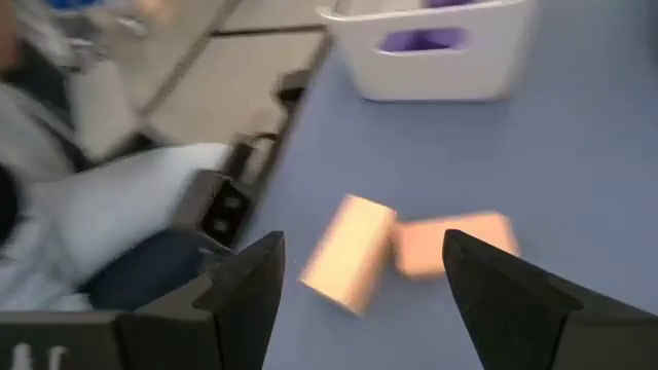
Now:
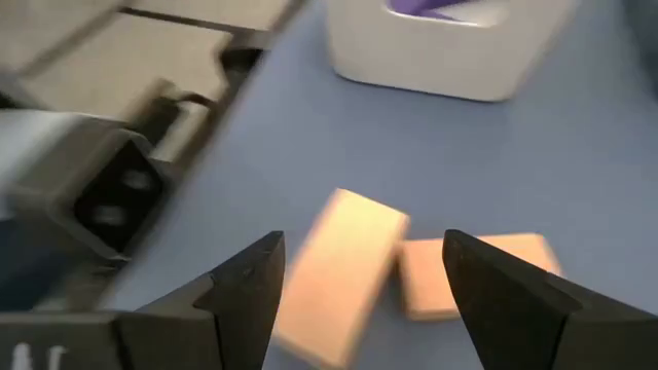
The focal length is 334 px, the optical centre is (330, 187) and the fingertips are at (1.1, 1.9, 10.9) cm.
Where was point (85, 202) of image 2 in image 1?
[207, 220]
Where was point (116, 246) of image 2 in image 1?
[225, 244]
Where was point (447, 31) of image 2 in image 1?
[430, 59]
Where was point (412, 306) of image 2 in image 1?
[406, 273]
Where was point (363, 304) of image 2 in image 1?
[365, 275]
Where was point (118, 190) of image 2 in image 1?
[223, 210]
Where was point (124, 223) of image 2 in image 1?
[228, 230]
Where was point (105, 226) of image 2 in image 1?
[219, 232]
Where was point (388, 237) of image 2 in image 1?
[379, 228]
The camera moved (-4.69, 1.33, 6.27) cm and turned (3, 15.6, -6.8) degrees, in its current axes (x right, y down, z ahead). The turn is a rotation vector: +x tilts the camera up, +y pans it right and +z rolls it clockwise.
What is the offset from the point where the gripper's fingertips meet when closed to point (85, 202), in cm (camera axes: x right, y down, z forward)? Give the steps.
Same point in image 1: (207, 220)
Lens distortion: small
Without the rotation = (207, 220) rotated by (-3, -15.6, 6.8) degrees = (83, 221)
Disparity in y = 221 − 202 = 19 px
Pixels from centre = 221 − 187 = 34 px
Depth = (focal length × move down − pixels from centre × move ahead) / disparity = (334 × 1.33 − 34 × 6.27) / 19 = (444.22 − 213.18) / 19 = 231.04 / 19 = 12.2 cm
Right of the camera ≈ -9.1 cm
Down from the camera ≈ 0.6 cm
From the fingertips = (right, down, depth) − fingertips = (-9.1, 0.6, 12.2) − (1.1, 1.9, 10.9) = (-10.2, -1.3, 1.3) cm
Between the fingers? no
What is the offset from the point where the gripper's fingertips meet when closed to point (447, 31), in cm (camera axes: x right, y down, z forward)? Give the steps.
Same point in image 1: (430, 59)
Lens distortion: small
Without the rotation = (430, 59) rotated by (-3, -15.6, 6.8) degrees = (348, 91)
Disparity in x = 348 − 447 = -99 px
Pixels from centre = 348 − 330 = 18 px
Depth = (focal length × move right − pixels from centre × move ahead) / disparity = (334 × (-4.69) − 18 × 6.27) / (-99) = (-1566.46 − 112.86) / (-99) = -1679.32 / (-99) = 17.0 cm
Right of the camera = (x − centre x) × depth / focal length = (447 − 330) × 17.0 / 334 = 6.0 cm
Down from the camera = (y − centre y) × depth / focal length = (31 − 187) × 17.0 / 334 = -7.9 cm
From the fingertips = (right, down, depth) − fingertips = (6.0, -7.9, 17.0) − (1.1, 1.9, 10.9) = (4.9, -9.8, 6.1) cm
Between the fingers? no
